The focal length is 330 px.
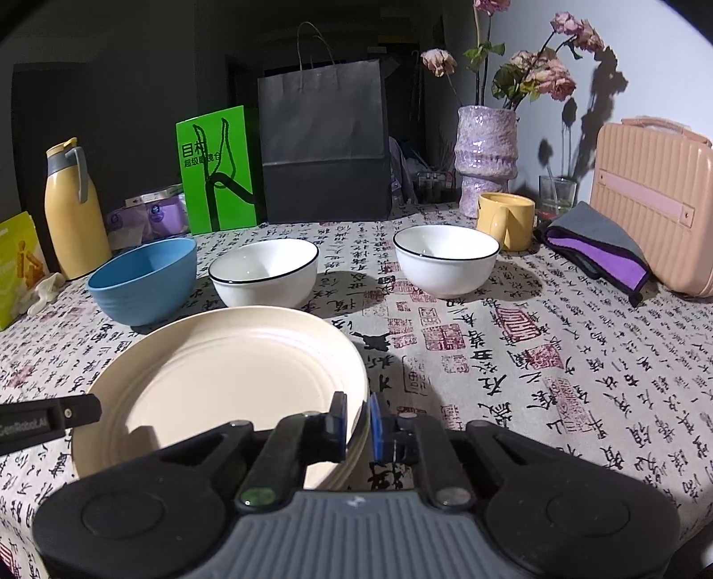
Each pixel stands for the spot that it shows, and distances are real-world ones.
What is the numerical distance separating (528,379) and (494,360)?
35mm

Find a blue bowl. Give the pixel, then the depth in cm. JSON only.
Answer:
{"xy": [145, 279], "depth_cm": 28.5}

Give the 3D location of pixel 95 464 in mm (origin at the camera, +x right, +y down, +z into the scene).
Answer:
(-150, 81, 132)

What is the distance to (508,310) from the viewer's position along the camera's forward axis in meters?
0.329

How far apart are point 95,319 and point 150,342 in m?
0.277

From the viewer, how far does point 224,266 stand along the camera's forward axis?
13.50 inches

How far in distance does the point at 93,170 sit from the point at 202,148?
2.994 meters

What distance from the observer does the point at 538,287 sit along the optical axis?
0.373 meters

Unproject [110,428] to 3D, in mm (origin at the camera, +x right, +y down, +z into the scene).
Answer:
(-158, 68, 161)

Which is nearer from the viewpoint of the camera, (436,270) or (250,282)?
(250,282)

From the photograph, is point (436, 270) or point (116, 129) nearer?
point (436, 270)

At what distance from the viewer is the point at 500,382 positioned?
0.786 feet

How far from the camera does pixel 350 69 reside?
0.496 meters

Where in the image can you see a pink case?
(653, 201)

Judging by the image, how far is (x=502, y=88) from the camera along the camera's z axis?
478 mm

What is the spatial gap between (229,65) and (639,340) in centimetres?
415.4

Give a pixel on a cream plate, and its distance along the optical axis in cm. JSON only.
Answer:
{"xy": [223, 370], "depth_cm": 21.6}

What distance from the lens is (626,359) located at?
0.240 metres

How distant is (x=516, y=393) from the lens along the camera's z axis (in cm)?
22.6

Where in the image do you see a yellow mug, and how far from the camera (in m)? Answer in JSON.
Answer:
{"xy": [506, 221], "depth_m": 0.427}

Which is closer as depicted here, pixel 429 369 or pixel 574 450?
pixel 574 450
